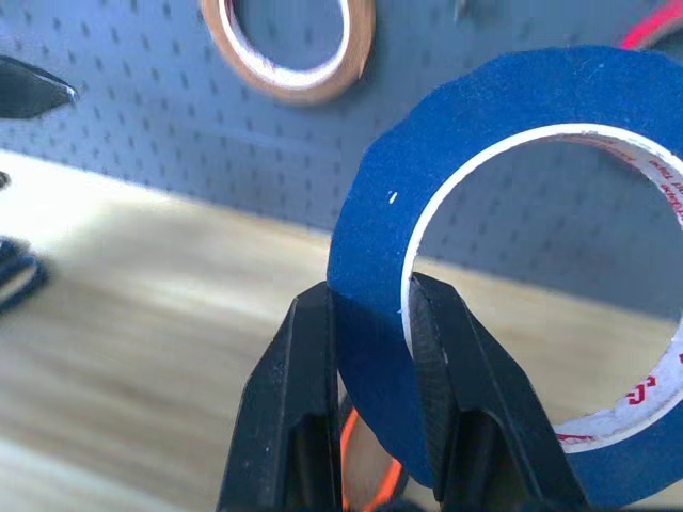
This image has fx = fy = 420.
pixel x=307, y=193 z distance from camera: 386 mm
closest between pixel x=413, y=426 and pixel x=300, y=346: pixel x=300, y=346
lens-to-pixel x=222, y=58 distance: 308 mm
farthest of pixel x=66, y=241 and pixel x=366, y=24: pixel x=66, y=241
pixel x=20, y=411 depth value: 284 mm
